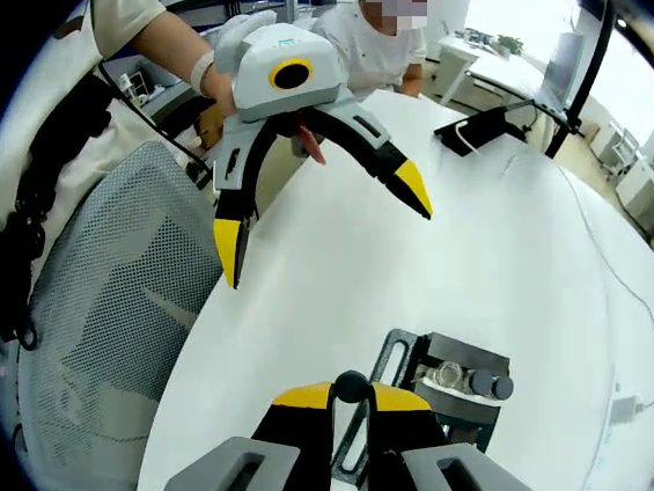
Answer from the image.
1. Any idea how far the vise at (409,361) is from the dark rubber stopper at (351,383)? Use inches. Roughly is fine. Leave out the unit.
4
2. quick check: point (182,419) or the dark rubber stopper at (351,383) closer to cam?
dark rubber stopper at (351,383)
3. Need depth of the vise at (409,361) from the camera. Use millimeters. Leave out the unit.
187
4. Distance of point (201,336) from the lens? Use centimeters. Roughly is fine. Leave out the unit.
21
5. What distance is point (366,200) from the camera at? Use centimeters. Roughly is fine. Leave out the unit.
29
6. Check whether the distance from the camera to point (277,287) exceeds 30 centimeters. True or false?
False.
